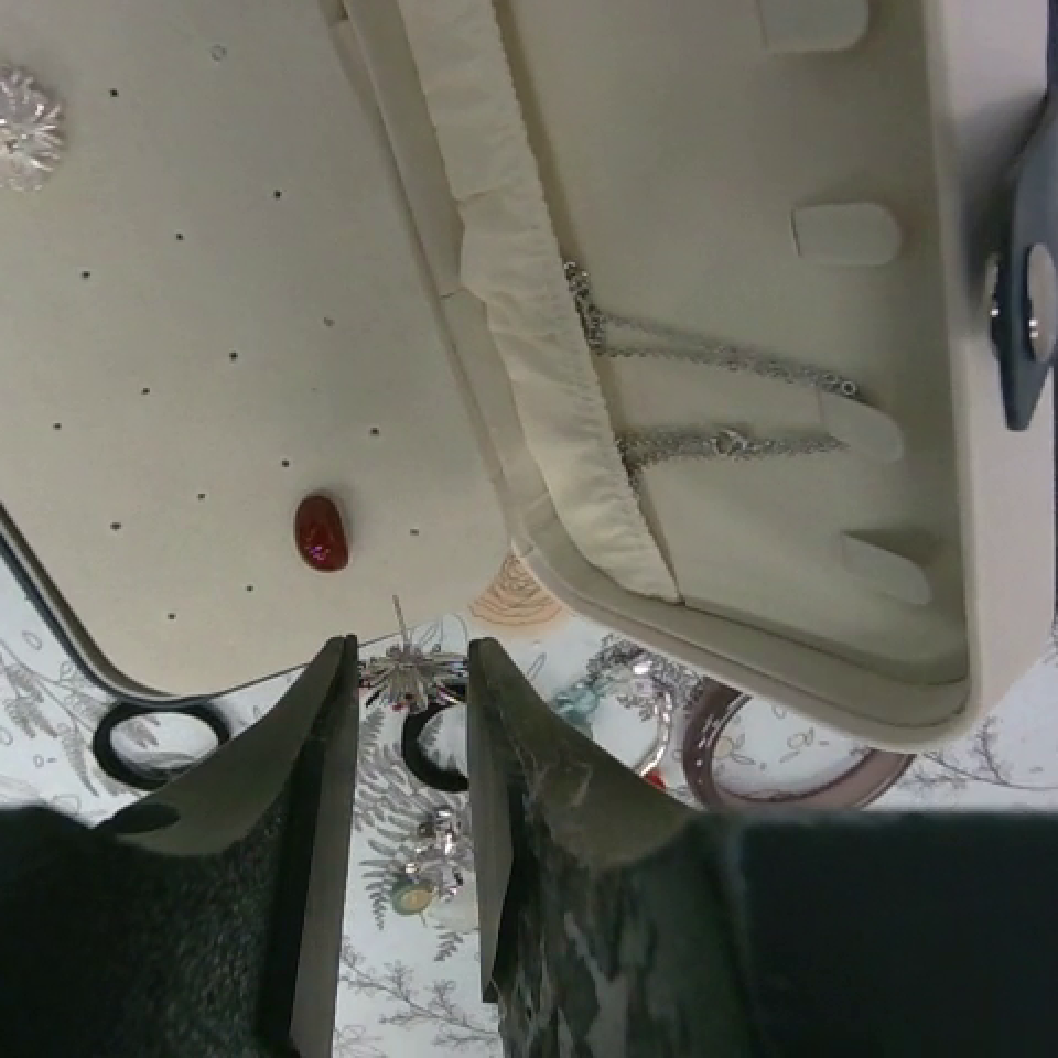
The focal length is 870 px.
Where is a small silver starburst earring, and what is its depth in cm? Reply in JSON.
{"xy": [5, 122], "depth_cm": 15.2}
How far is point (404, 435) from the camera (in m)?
0.186
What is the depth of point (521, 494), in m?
0.199
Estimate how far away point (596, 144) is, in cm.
13.4
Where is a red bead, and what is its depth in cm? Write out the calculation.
Position in the image: (318, 530)
Edge pixels: (309, 497), (330, 571)
Size in the image = sqrt((330 - 309)^2 + (571 - 497)^2) = 77 px
Physical size: about 1.7 cm
Depth = focal length * physical size / size in the image = 870 * 1.7 / 77 = 19.2 cm
